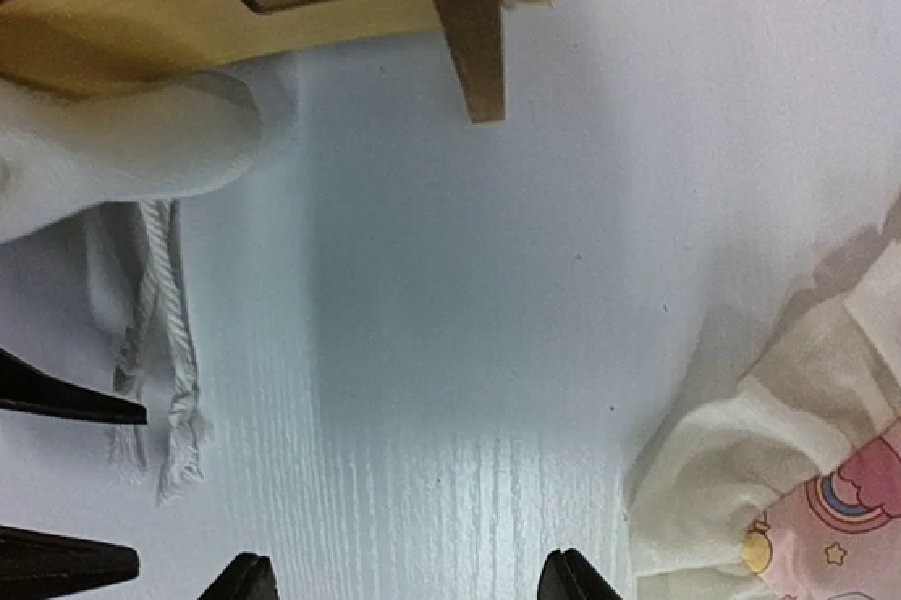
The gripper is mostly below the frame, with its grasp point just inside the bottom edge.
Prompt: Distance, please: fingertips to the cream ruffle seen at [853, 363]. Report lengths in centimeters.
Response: 12.9

